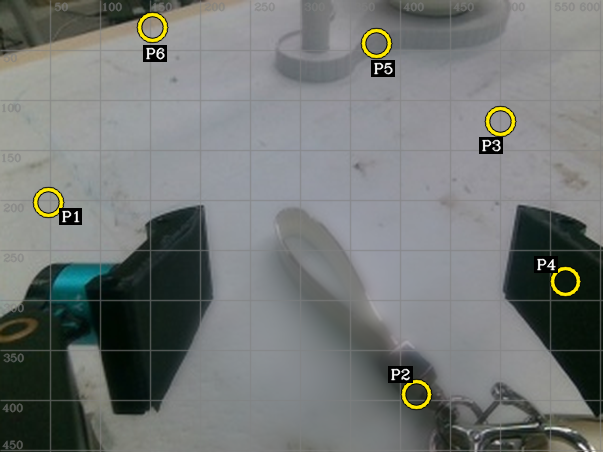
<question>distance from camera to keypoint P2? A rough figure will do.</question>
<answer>about 13 centimeters</answer>
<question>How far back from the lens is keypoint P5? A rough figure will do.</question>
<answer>about 31 centimeters</answer>
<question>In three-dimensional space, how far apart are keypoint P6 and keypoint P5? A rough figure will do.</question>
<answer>about 19 centimeters</answer>
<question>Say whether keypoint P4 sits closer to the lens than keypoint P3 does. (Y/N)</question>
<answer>Y</answer>
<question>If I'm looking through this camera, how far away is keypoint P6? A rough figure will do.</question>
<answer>about 35 centimeters</answer>
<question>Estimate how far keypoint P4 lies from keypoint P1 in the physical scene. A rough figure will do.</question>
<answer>about 22 centimeters</answer>
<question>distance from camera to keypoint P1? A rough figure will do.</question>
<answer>about 21 centimeters</answer>
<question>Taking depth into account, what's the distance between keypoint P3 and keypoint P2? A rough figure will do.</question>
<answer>about 19 centimeters</answer>
